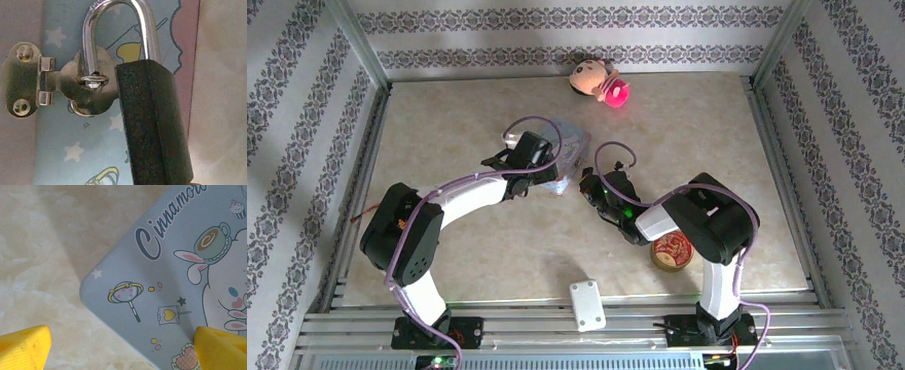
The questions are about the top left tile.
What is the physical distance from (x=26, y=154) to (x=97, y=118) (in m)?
0.03

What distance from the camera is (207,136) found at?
128 millimetres

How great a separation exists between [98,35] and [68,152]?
0.131 feet

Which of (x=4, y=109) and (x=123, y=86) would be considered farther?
(x=4, y=109)

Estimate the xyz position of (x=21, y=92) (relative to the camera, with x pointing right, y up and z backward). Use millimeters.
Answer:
(-29, 0, -105)

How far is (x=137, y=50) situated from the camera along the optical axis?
0.393ft

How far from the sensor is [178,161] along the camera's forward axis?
0.250ft

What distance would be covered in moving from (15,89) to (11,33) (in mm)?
16

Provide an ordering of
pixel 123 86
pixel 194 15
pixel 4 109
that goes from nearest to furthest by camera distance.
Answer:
1. pixel 123 86
2. pixel 4 109
3. pixel 194 15

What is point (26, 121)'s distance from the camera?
0.11 m

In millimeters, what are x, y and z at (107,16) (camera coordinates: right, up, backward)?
(-5, 25, -112)

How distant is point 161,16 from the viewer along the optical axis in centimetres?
12.6

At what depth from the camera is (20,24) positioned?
0.10 meters

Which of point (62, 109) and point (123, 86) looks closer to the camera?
point (123, 86)

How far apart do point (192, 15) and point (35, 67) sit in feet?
0.21

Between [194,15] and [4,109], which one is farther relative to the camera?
[194,15]

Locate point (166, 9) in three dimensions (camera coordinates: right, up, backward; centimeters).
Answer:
(1.6, 3.1, -12.6)

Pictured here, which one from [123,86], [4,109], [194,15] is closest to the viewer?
[123,86]

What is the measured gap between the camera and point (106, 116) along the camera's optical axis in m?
0.12

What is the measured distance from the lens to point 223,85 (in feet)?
0.39

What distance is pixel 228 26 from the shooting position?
0.12m

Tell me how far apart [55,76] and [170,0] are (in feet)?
0.17

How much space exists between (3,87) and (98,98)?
28 mm
